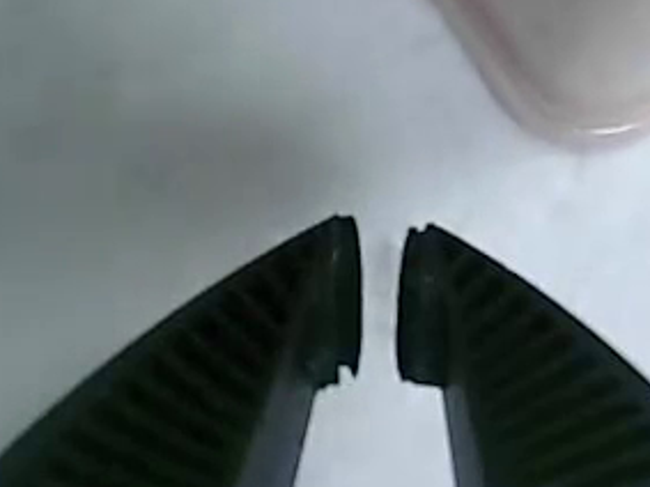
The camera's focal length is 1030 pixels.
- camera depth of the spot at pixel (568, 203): 17 cm.
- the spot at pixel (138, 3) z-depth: 18 cm.
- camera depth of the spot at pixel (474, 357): 11 cm.
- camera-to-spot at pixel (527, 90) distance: 17 cm.
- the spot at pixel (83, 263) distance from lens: 18 cm.
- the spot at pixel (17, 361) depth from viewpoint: 17 cm.
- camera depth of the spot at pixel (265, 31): 18 cm.
